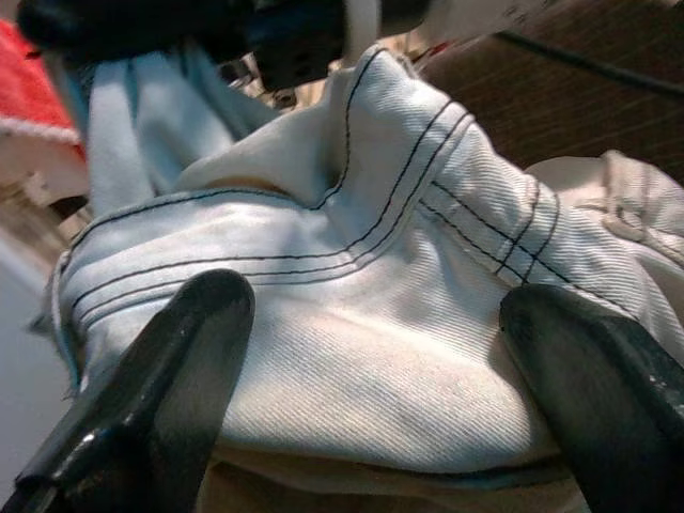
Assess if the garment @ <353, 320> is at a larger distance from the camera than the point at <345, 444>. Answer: Yes.
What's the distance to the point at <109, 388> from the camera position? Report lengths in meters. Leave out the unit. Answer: 0.06
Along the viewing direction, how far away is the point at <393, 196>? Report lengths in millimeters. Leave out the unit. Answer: 115
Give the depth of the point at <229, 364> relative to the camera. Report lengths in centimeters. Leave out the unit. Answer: 8
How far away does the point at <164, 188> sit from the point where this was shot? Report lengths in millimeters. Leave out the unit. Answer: 134
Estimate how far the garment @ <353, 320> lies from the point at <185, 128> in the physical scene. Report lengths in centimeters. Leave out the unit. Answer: 8
